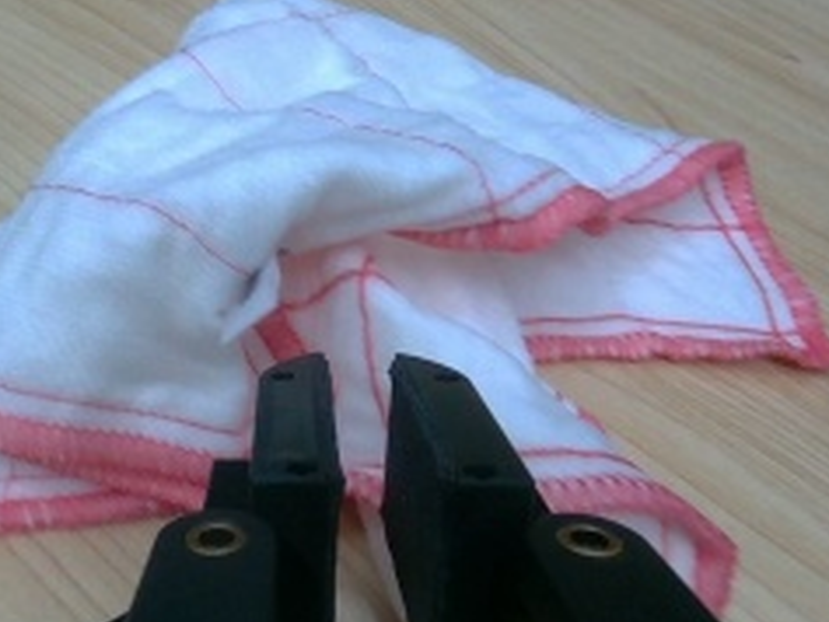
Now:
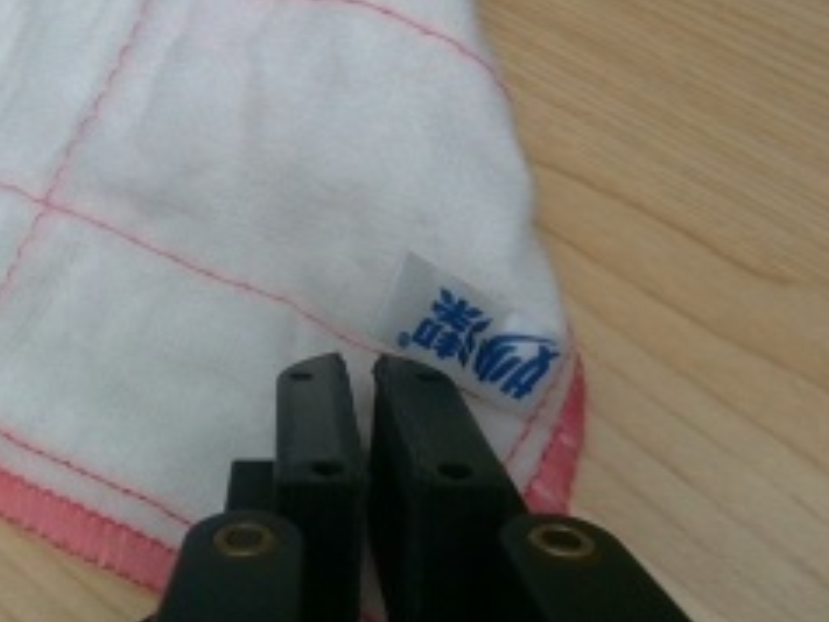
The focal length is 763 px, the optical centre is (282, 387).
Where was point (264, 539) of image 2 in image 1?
on the gripper
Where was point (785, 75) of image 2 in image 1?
out of view
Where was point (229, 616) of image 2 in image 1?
on the gripper
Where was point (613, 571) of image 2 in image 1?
on the gripper
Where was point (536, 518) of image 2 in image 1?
on the gripper
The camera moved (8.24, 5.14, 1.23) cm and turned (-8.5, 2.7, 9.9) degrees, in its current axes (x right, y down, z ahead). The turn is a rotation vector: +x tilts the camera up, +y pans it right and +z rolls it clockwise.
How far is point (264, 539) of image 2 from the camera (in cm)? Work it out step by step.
Match in image 1: it moves with the camera, so can't triangulate
Estimated depth ≈ 7.1 cm
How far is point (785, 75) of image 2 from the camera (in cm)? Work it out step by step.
Match in image 1: out of view, so can't triangulate
Estimated depth ≈ 14.9 cm
